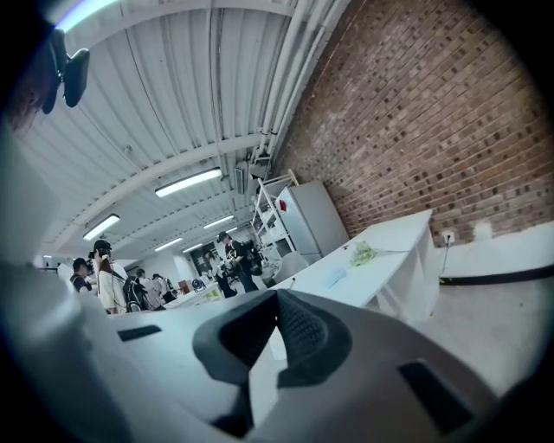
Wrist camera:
Operator: Depth estimate for the table at column 381, row 252, please. (in cm) No need to be exact.
Robot: approx. 57 cm
Operator: Q: distance between the table at column 381, row 252 and pixel column 209, row 181? (in cm) No need to be exact.
Robot: approx. 341 cm
Operator: What's the distance from my viewpoint to pixel column 281, row 152? (in cm) No need to be exact.
Robot: approx. 236 cm
Operator: Please compare pixel column 250, row 107 and pixel column 209, row 181 and say which is nearer to the camera.
Robot: pixel column 250, row 107
Operator: how far away is pixel column 280, row 206 from the camera in this shot
(in cm) No need to be exact.
Robot: approx. 180 cm
Operator: Of the two, pixel column 351, row 209 and pixel column 308, row 150, which one is farther back?
Robot: pixel column 308, row 150
Operator: Are the camera and pixel column 193, row 141 separated by more than 400 cm?
Robot: no
